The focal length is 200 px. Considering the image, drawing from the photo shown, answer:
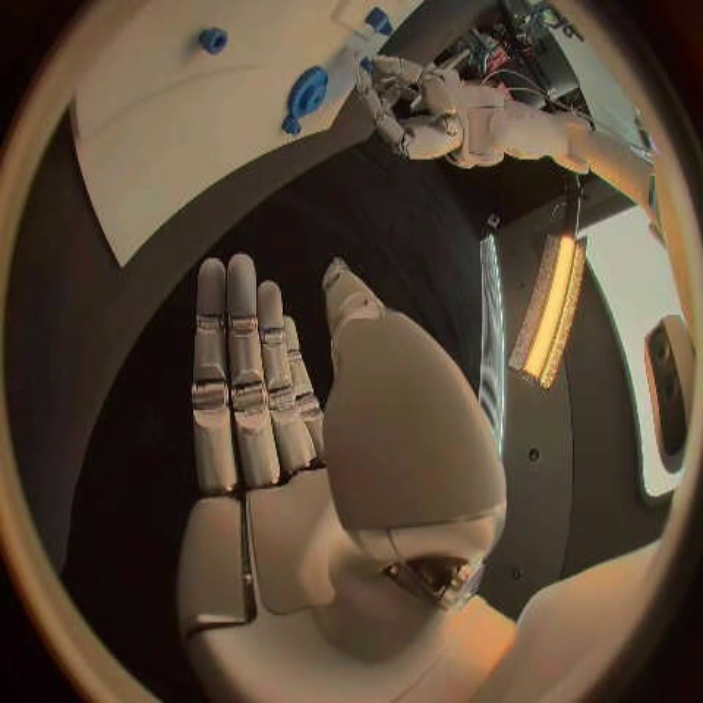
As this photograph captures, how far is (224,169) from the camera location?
0.521ft

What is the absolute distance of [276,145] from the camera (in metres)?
0.21

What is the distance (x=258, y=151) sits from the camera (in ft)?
0.61

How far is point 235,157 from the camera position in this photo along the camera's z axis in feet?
0.52

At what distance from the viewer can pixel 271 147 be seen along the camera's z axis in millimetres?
204
